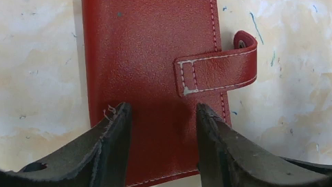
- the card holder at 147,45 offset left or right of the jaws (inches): 0.3 left
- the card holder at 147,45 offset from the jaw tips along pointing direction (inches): 1.0
